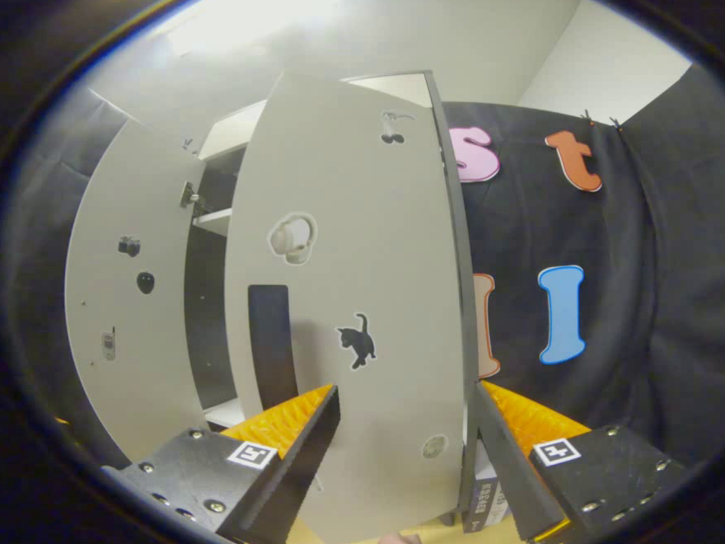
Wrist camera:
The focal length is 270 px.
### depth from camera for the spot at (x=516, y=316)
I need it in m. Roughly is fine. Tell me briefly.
The depth of the spot at (x=516, y=316) is 0.58 m.

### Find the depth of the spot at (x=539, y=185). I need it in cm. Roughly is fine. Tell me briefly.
In camera coordinates, the spot at (x=539, y=185) has a depth of 59 cm.

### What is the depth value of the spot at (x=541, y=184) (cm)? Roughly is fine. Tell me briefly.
The estimated depth of the spot at (x=541, y=184) from the camera is 59 cm.

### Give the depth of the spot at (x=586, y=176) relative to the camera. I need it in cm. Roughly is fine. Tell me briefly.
Seen from the camera, the spot at (x=586, y=176) lies at a depth of 55 cm.

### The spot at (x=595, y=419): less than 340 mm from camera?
No

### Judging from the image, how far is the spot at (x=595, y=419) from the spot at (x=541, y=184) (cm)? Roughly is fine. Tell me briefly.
The 3D distance between the spot at (x=595, y=419) and the spot at (x=541, y=184) comes to 90 cm.

